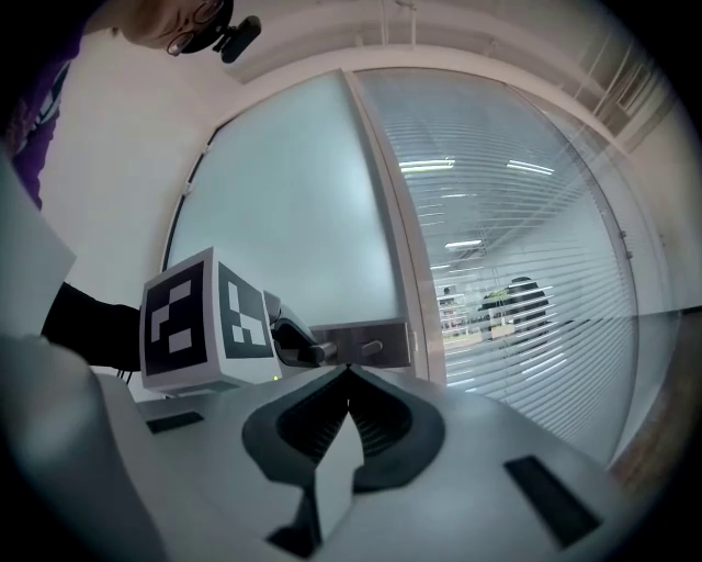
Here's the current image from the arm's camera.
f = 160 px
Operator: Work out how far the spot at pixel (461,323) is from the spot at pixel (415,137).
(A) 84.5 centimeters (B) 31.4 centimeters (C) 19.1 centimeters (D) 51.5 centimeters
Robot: D
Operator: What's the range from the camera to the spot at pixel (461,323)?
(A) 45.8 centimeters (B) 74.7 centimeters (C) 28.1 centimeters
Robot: C
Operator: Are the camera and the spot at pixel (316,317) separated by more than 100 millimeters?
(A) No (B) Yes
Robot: B
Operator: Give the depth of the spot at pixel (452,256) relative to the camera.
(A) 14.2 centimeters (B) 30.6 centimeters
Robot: B
